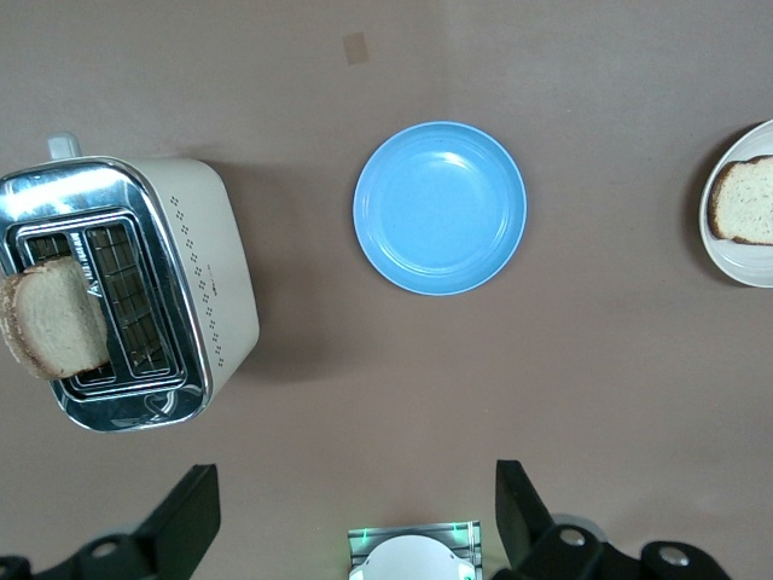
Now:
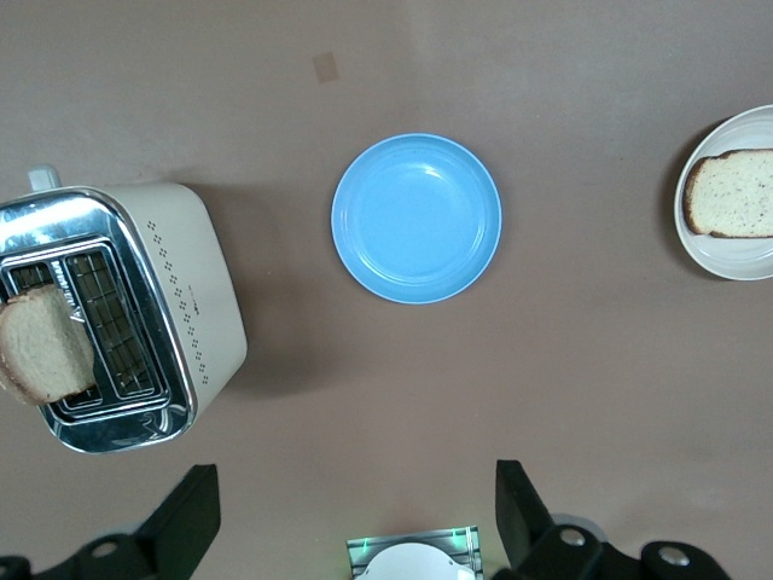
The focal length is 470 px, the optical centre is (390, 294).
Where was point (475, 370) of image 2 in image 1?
[488, 365]
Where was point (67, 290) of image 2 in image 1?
[85, 263]
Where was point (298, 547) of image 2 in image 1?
[299, 535]
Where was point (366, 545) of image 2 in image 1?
[366, 535]
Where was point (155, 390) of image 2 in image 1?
[170, 370]
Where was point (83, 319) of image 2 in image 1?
[101, 294]
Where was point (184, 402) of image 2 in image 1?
[199, 384]
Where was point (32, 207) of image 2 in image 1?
[53, 175]
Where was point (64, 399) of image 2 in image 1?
[76, 375]
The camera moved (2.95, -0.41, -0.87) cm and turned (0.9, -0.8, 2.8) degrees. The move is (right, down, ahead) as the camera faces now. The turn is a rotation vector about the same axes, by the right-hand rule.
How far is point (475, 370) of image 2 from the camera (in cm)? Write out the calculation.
In image 1: (488, 365)
Lens distortion: small
Without the rotation = (488, 365) rotated by (-0.9, 0.8, -2.8) degrees = (499, 368)
Parallax in x = 499 - 475 = 24 px
Pixels from centre = 499 - 390 = 109 px
Depth = (focal length * move right - pixels from centre * move ahead) / parallax = (470 * 2.95 - 109 * (-0.87)) / 24 = (1386.5 - (-94.83)) / 24 = 1481.33 / 24 = 61.7 cm
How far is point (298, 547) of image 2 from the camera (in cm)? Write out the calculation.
In image 1: (299, 535)
Lens distortion: small
Without the rotation = (299, 535) rotated by (-0.9, 0.8, -2.8) degrees = (317, 548)
Parallax in x = 317 - 298 = 19 px
Pixels from centre = 317 - 390 = -73 px
Depth = (focal length * move right - pixels from centre * move ahead) / parallax = (470 * 2.95 - (-73) * (-0.87)) / 19 = (1386.5 - 63.51) / 19 = 1322.99 / 19 = 69.6 cm
